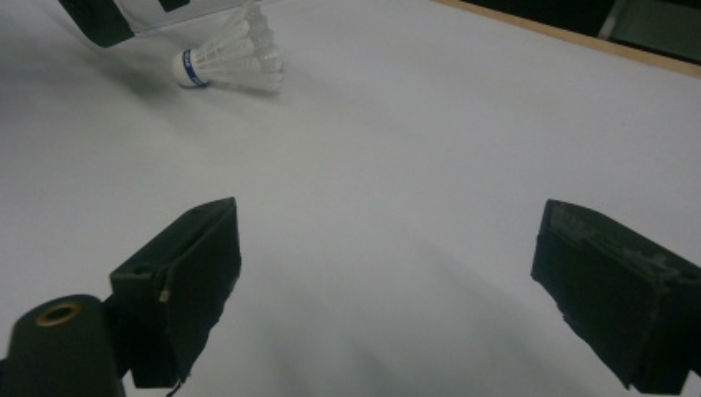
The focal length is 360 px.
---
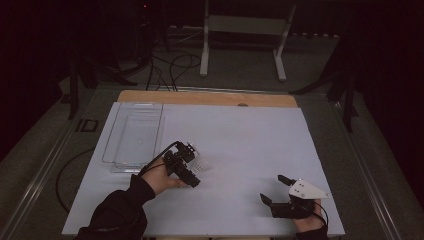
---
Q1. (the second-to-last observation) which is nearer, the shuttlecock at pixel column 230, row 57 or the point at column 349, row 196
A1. point at column 349, row 196

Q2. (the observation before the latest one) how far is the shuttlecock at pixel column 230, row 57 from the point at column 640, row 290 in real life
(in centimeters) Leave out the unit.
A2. 26.1

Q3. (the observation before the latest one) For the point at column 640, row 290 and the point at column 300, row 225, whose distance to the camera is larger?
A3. point at column 300, row 225

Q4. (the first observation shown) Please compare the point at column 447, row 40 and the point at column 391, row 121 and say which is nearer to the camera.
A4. point at column 391, row 121

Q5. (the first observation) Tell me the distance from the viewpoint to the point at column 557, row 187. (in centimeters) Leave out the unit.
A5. 21.5

